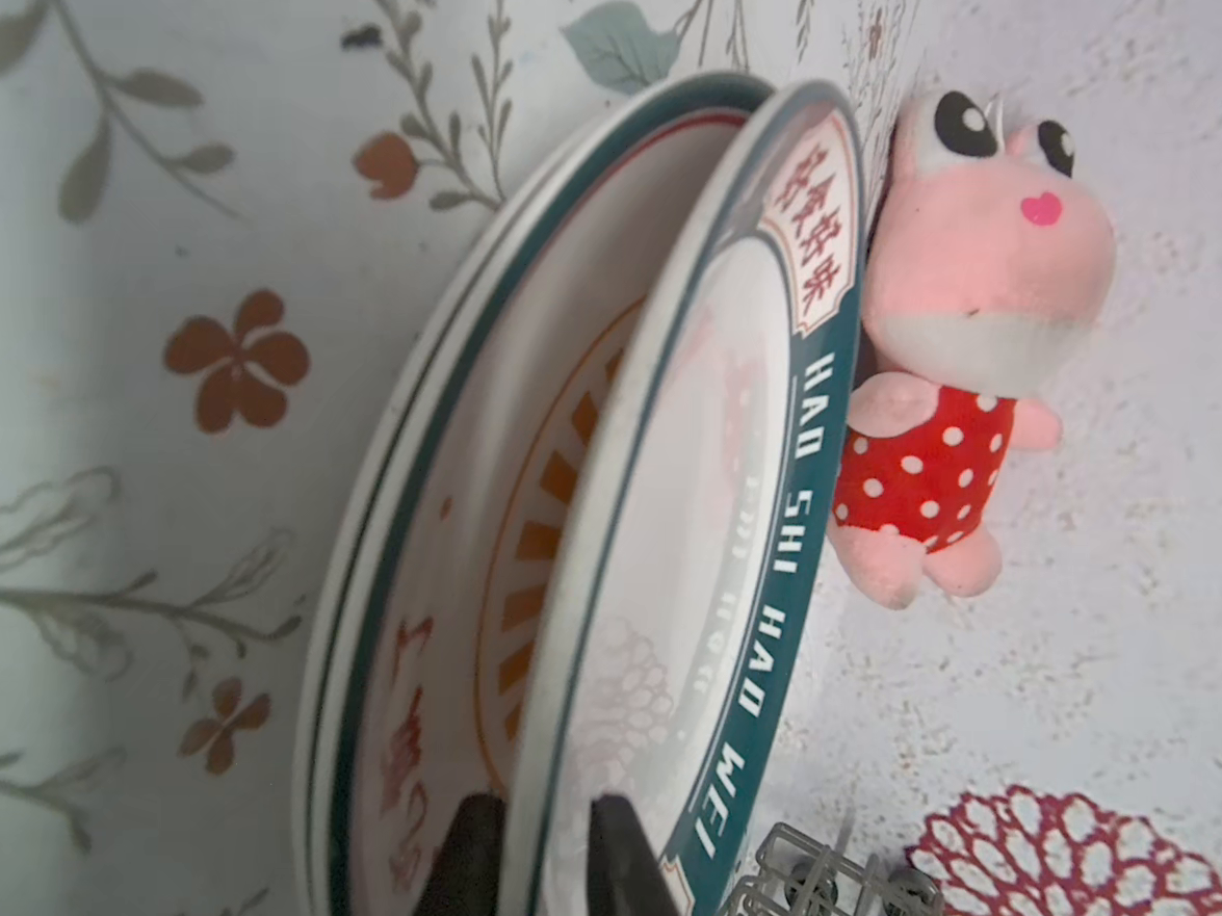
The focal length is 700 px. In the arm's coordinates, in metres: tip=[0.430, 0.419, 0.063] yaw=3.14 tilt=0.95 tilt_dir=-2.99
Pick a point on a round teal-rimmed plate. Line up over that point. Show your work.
Round teal-rimmed plate: pixel (741, 440)
Going straight down, the gripper lands at: (422, 761)
Gap right in the picture ≈ 0.105 m
Gap up in the picture ≈ 0.019 m
Picture right, in the arm's axes = (cos(yaw), sin(yaw)) = (cos(3.14), sin(3.14)) = (-1.000, 0.002)
Picture up, in the arm's axes = (-sin(yaw), cos(yaw)) = (-0.002, -1.000)
Move = gap right × picture right + gap up × picture up = 0.105 × (-1.000, 0.002) + 0.019 × (-0.002, -1.000) = (-0.105, -0.019) m
New position = tip + move = (0.430, 0.419) + (-0.105, -0.019) = (0.325, 0.400) m
Distance to move = √((-0.105)² + (-0.019)²) = 0.107 m
Lined up already (within 0.02 m)? 0.107 ≥ 0.02, so no
